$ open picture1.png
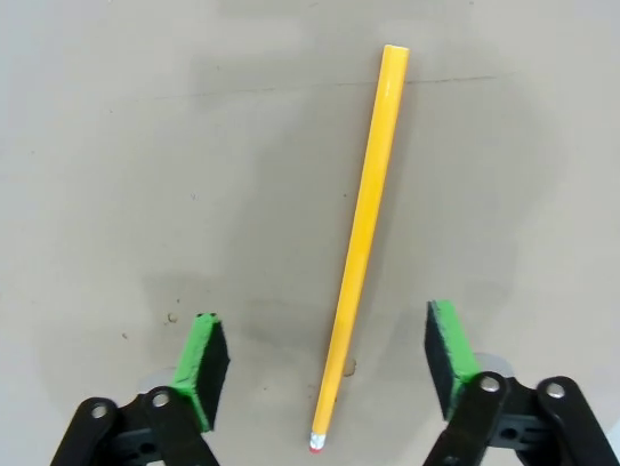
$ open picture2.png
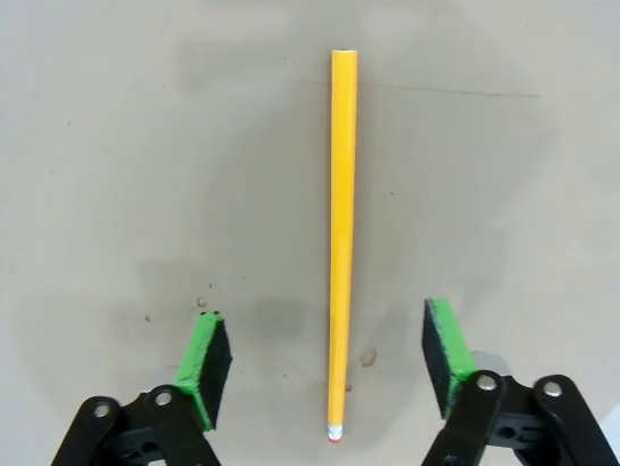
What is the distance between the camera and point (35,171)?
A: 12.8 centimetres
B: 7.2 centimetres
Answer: A
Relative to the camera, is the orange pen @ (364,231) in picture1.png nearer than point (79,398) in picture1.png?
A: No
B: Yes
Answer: B
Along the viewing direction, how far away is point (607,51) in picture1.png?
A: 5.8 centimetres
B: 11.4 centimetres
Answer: B
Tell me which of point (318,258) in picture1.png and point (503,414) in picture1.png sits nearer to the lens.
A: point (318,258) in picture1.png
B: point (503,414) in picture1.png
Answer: B
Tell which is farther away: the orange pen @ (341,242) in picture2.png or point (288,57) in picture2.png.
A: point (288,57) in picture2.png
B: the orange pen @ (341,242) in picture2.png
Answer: B
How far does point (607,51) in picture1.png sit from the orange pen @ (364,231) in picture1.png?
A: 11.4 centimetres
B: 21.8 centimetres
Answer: A
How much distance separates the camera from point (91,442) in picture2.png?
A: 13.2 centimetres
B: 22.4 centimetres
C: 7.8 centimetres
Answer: C
